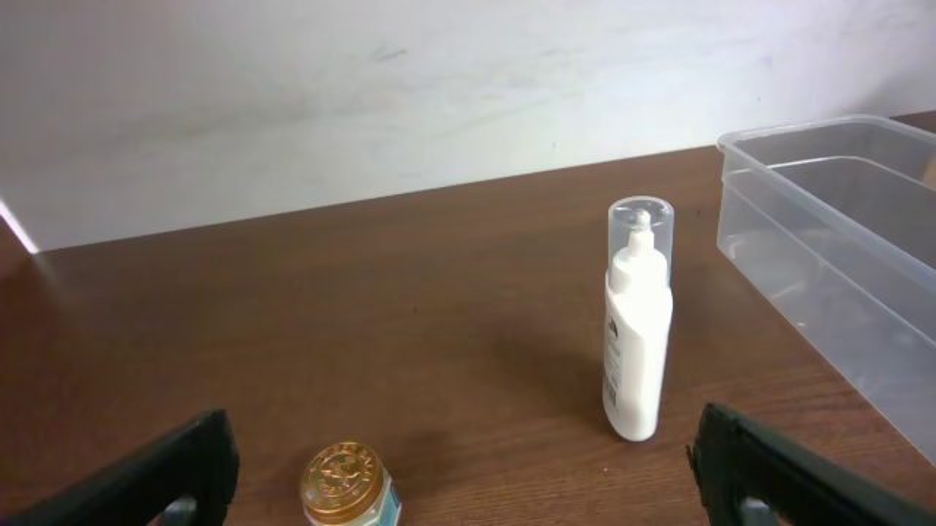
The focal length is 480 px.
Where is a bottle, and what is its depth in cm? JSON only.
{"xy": [638, 297], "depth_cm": 22.5}
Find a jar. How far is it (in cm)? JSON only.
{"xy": [345, 484], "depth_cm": 22.0}
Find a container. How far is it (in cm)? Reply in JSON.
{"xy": [827, 219], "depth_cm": 27.2}
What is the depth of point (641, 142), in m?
0.618
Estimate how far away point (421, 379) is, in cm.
34.2
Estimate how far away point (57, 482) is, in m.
0.307
